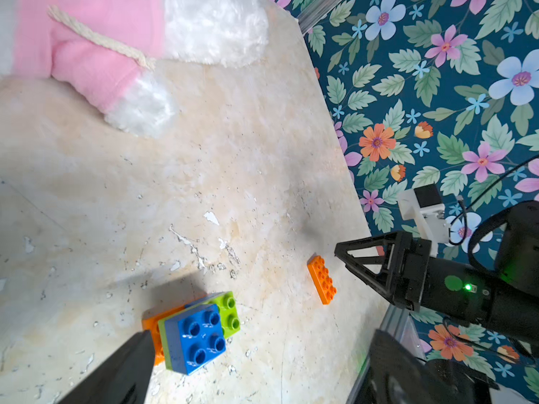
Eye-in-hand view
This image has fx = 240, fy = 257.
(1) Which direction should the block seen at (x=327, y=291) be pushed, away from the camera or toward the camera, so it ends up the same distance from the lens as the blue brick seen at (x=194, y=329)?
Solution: toward the camera
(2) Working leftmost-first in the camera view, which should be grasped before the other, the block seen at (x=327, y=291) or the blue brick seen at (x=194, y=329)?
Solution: the blue brick
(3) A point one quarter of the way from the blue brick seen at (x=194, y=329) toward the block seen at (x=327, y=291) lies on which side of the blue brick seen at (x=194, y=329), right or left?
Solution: right
